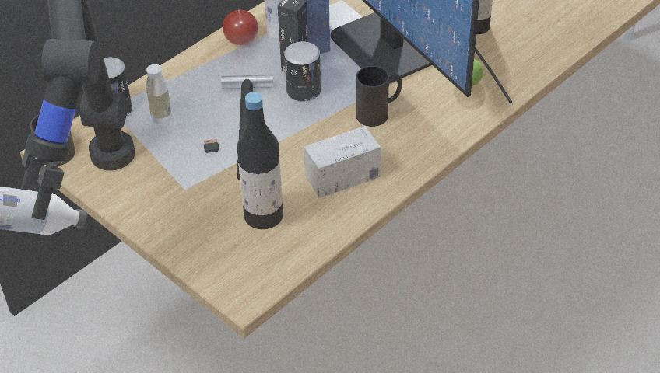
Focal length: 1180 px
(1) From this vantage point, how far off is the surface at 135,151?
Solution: Approx. 2.40 m.
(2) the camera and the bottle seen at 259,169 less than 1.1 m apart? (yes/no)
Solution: No.
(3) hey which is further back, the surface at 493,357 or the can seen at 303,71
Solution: The surface at 493,357.
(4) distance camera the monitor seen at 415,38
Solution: Approx. 2.48 m.
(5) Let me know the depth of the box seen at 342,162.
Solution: Approx. 2.27 m.
